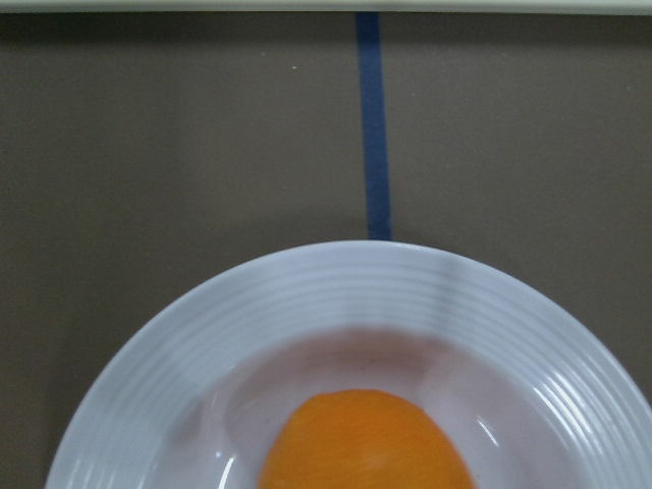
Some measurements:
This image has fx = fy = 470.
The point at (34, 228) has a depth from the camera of 20 cm.
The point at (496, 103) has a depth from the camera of 20 cm.
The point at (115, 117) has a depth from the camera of 20 cm.
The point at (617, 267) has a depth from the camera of 20 cm.
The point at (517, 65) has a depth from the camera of 20 cm.
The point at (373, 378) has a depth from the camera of 18 cm.
